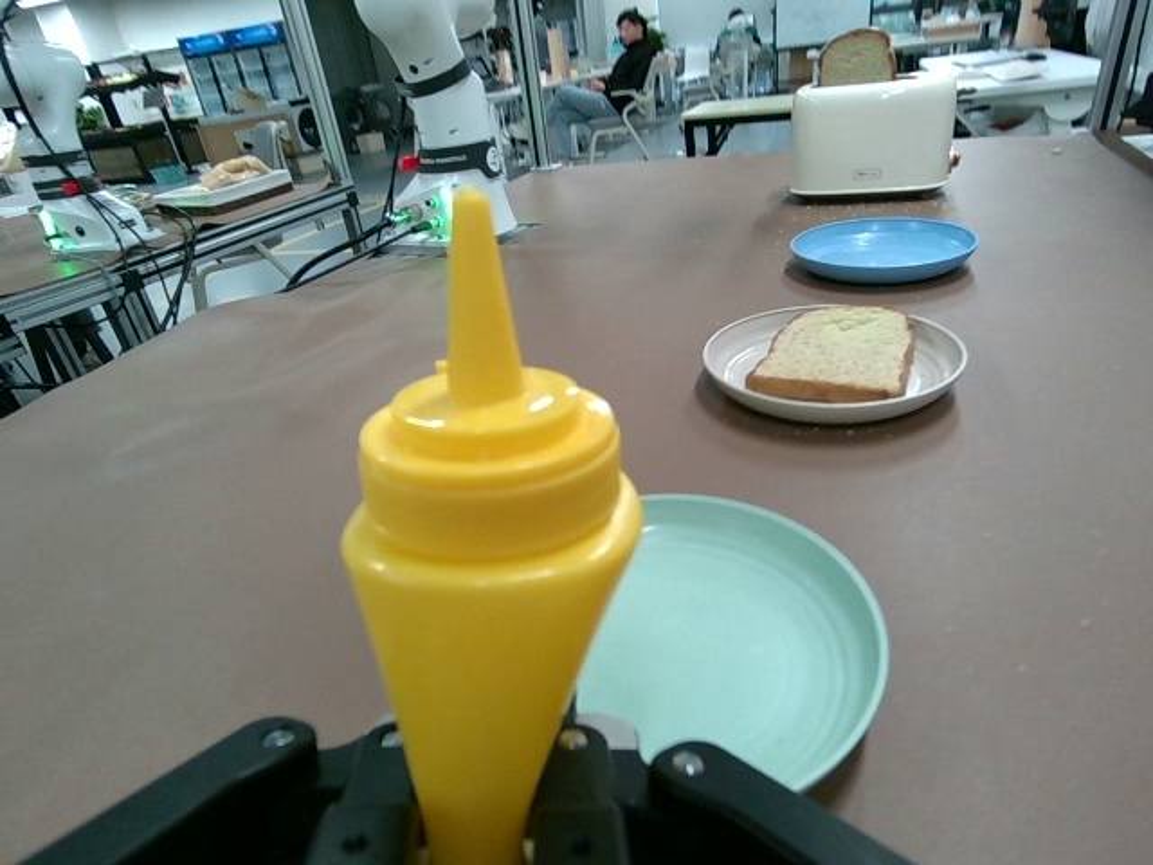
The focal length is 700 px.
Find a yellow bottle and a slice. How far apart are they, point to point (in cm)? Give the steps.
Yellow bottle: pixel (490, 539), depth ≈ 8.6 cm
Slice: pixel (838, 352), depth ≈ 55.2 cm
Gap across the image ≈ 22.9 cm
Depth gap = 55.2 - 8.6 = 46.6 cm
Total distance = √(gap across the image² + depth gap²) = √(22.9² + 46.6²) = 51.9 cm
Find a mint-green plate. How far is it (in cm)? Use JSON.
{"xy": [743, 640], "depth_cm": 33.1}
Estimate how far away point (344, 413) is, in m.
0.616
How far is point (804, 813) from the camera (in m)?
0.098
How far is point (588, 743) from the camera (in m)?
0.117
